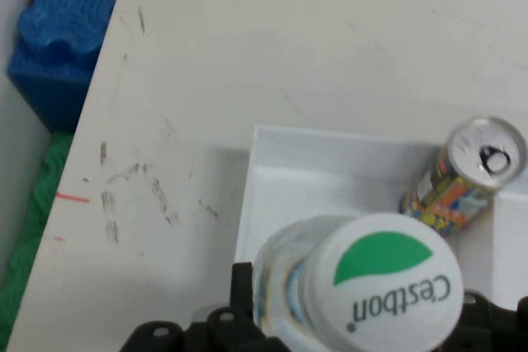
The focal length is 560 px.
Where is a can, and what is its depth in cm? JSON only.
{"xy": [468, 181], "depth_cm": 39.4}
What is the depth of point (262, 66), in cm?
57.8
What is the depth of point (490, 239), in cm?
44.6
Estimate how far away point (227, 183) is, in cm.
53.8
